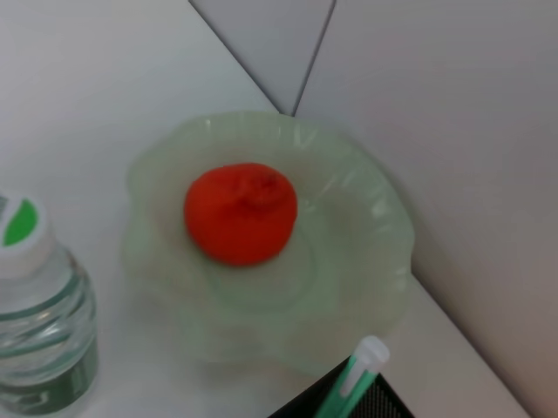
1. how about point (481, 353), is it farther than 88 cm from the camera
Write 1 for yes and 0 for no.
0
2. What is the depth value of the bottle at (35, 297)?
Around 21.7 cm
3. How far off is the fruit plate at (366, 262) from whoever took this picture?
Around 41.8 cm
